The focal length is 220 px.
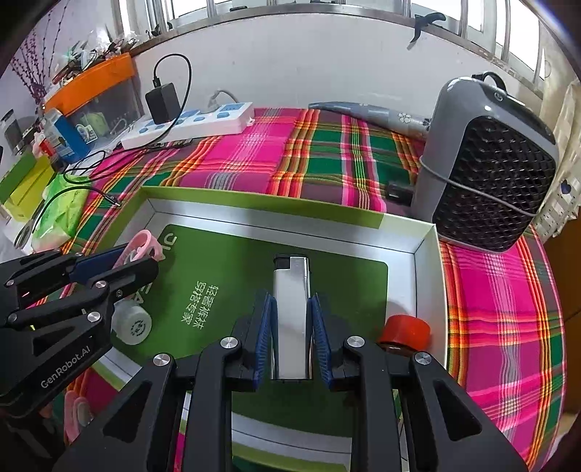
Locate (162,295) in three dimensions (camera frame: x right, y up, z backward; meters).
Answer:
(-0.092, -0.037, -0.140)

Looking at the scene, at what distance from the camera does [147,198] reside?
0.574 ft

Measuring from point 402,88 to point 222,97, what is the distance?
0.411m

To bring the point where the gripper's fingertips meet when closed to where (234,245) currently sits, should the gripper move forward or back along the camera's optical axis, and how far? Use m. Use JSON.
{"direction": "forward", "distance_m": 0.033}

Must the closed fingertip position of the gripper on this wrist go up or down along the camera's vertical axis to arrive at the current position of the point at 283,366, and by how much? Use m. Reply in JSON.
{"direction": "down", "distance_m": 0.027}

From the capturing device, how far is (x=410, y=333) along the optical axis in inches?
3.62

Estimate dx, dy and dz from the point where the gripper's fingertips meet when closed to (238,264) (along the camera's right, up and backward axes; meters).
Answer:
(-0.037, 0.022, -0.023)

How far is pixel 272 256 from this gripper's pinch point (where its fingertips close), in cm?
3.9

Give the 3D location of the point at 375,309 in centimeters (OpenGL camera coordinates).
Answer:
(5.4, -4.1, -12.9)

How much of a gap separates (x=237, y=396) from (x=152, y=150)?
0.355 meters

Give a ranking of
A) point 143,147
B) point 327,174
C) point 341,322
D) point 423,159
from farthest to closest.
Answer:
1. point 143,147
2. point 327,174
3. point 423,159
4. point 341,322

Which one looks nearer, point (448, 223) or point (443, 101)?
point (443, 101)

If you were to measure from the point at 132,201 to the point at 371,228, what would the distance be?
0.636 ft

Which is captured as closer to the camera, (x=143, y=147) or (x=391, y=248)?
(x=391, y=248)

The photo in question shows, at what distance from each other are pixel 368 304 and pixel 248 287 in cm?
7.8

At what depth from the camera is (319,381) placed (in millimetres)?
106

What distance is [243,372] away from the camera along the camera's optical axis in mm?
65

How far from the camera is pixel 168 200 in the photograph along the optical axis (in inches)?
6.71

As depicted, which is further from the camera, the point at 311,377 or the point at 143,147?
the point at 143,147

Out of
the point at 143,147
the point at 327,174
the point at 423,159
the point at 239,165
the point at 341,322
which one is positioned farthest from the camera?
the point at 143,147

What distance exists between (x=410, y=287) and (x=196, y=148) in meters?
0.296

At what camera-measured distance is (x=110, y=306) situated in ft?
0.276

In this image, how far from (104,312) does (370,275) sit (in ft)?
0.517

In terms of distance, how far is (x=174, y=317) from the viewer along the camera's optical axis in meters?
0.131

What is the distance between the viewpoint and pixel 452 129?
0.303ft

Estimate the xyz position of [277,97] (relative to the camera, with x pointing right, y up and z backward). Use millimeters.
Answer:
(-26, 327, -424)

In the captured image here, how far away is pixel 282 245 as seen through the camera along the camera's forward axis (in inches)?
6.26
